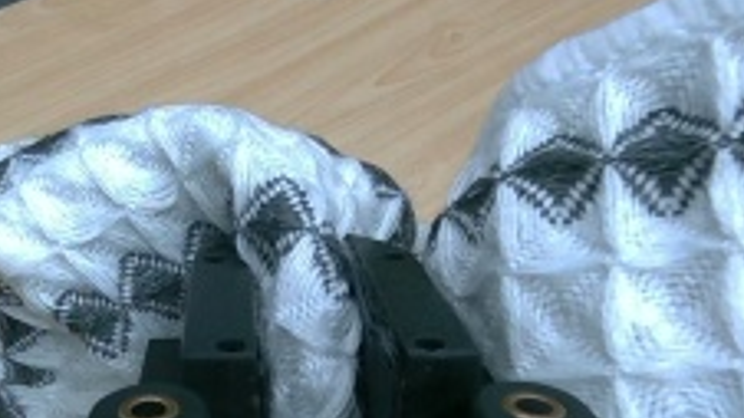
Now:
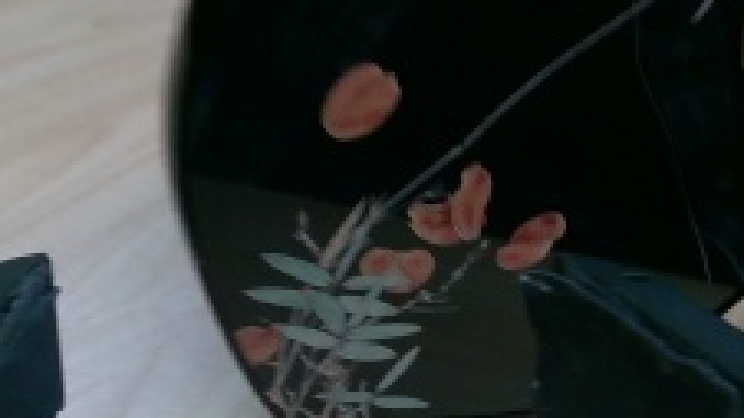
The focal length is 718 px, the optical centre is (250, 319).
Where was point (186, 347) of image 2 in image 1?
out of view
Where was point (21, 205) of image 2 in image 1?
hidden
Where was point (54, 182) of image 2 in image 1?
hidden
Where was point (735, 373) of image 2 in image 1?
on the gripper
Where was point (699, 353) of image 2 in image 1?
on the gripper
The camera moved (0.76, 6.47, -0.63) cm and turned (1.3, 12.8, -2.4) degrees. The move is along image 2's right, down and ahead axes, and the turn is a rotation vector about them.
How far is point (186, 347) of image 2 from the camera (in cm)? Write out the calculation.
In image 1: out of view, so can't triangulate
Depth by eye: about 23.8 cm
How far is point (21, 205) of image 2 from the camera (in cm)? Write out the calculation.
In image 1: hidden, so can't triangulate
Depth by eye: about 25.9 cm
